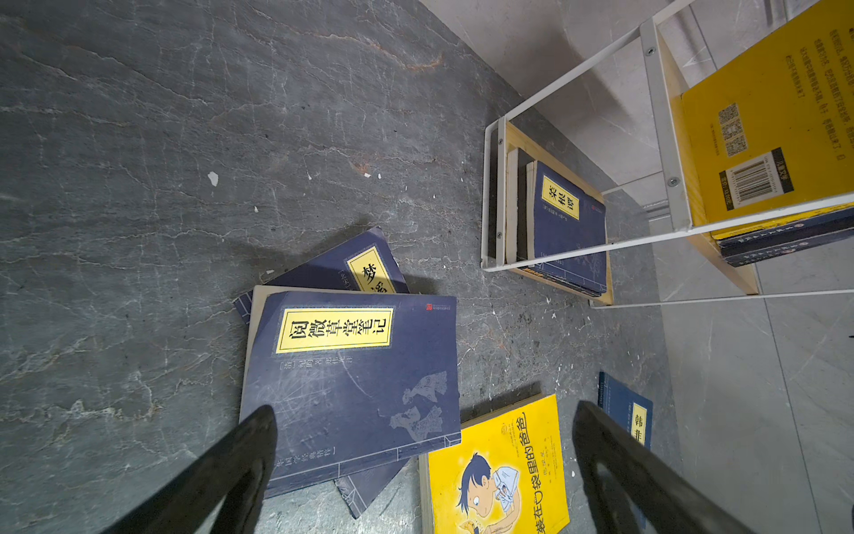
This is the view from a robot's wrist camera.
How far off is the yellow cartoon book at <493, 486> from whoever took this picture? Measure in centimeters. 30.3 centimeters
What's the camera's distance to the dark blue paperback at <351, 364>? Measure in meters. 0.236 meters
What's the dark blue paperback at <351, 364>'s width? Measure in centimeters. 17.6 centimeters
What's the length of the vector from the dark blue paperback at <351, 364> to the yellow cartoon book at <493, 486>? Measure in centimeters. 20.0 centimeters
